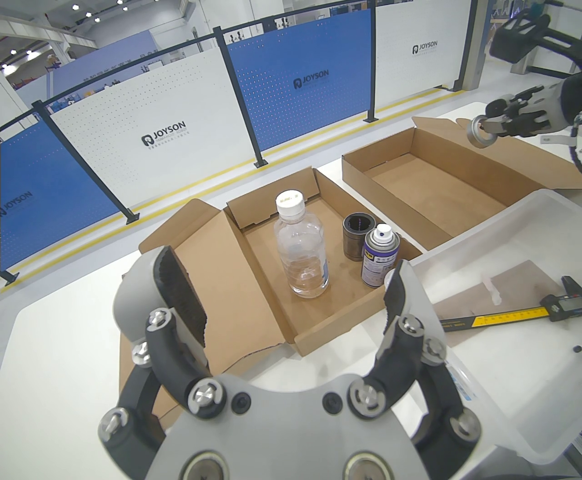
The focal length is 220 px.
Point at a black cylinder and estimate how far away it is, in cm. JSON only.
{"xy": [356, 234], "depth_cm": 33.3}
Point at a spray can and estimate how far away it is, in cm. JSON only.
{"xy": [380, 262], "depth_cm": 29.1}
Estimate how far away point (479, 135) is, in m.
0.308
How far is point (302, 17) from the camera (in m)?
1.884
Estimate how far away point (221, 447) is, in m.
0.051
